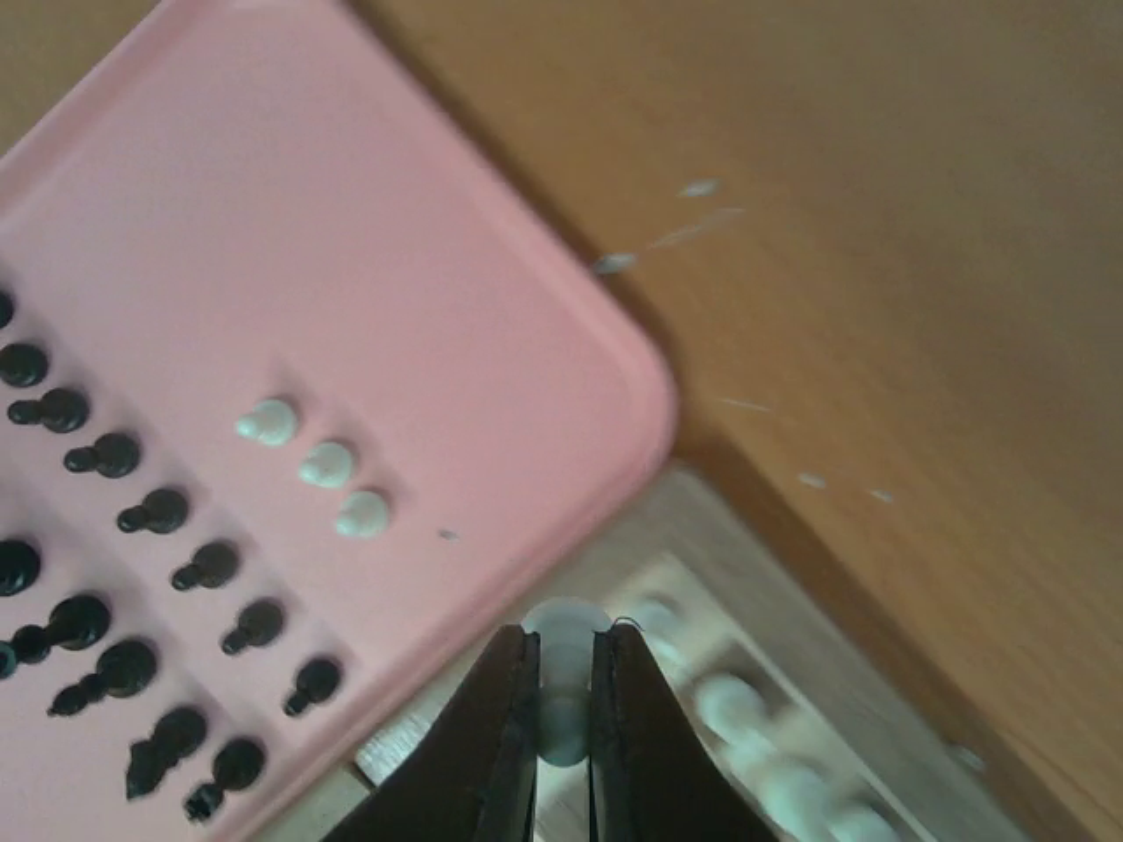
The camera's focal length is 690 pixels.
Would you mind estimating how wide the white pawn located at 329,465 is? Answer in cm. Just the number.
1.7
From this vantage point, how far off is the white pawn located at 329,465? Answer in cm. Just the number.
23.0
